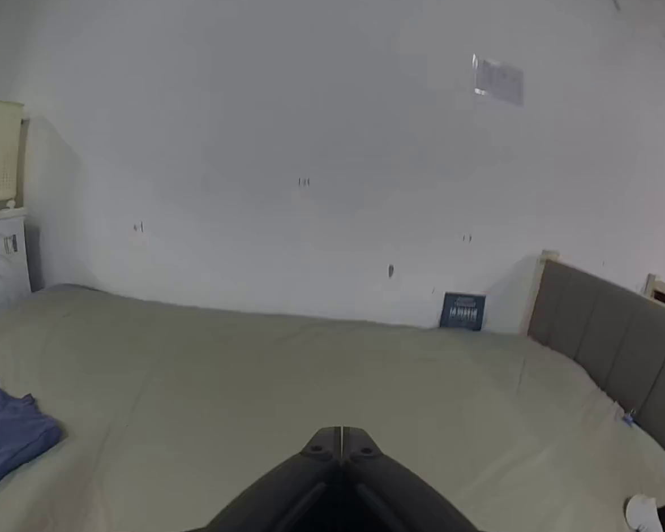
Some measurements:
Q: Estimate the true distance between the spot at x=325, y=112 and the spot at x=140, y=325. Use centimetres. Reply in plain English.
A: It comes to 91.1 cm.
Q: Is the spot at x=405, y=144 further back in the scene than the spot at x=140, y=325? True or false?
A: true
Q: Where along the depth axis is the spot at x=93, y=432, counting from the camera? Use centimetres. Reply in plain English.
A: The depth is 41.4 cm.
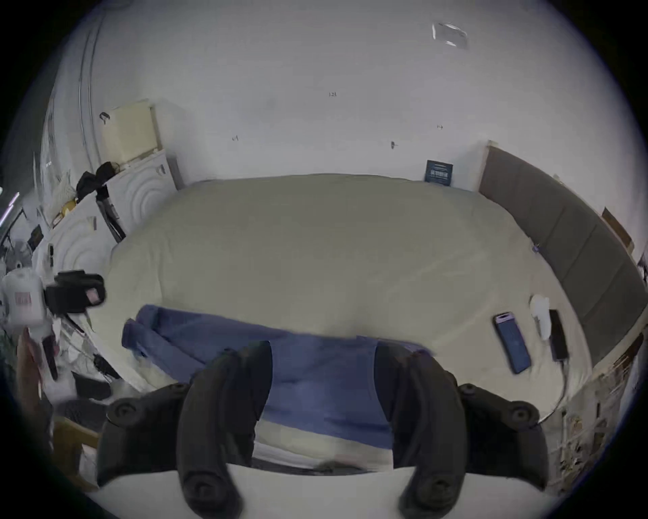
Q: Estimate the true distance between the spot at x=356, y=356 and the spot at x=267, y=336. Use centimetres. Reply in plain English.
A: It comes to 16.6 cm.
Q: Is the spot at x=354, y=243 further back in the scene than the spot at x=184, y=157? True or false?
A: false
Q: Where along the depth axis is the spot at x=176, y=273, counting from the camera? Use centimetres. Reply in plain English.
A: The depth is 45.6 cm.
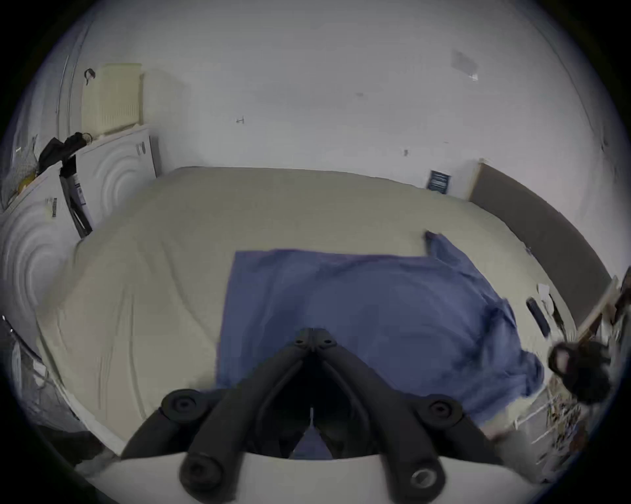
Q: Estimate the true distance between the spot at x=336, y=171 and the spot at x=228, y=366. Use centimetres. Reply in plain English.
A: It comes to 100.4 cm.
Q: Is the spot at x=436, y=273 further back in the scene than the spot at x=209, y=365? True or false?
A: true
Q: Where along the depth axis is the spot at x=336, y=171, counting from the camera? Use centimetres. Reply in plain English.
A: The depth is 96.9 cm.
